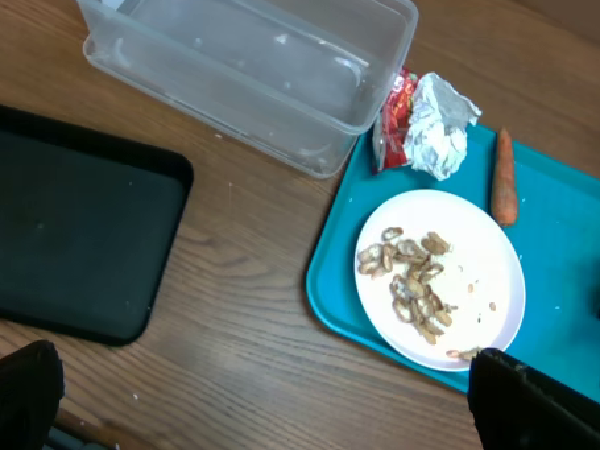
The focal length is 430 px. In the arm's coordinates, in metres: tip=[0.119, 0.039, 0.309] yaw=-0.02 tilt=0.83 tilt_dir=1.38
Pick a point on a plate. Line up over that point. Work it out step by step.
Plate: pixel (479, 284)
Going straight down, the gripper lands at: (201, 369)
Offset right in the image ≈ 0.284 m
Offset up in the image ≈ 0.087 m
Image right, in the arm's axes = (cos(yaw), sin(yaw)) = (cos(-0.02), sin(-0.02)) = (1.000, -0.020)
Image up, in the arm's axes = (-sin(yaw), cos(yaw)) = (0.020, 1.000)
Move = offset right * image right + offset up * image up = 0.284 * (1.000, -0.020) + 0.087 * (0.020, 1.000) = (0.286, 0.081) m
New position = tip + move = (0.119, 0.039) + (0.286, 0.081) = (0.405, 0.120) m
Distance to move = sqrt(0.286^2 + 0.081^2) = 0.297 m
Lined up before moving (within 0.02 m)? 0.297 >= 0.02, so no
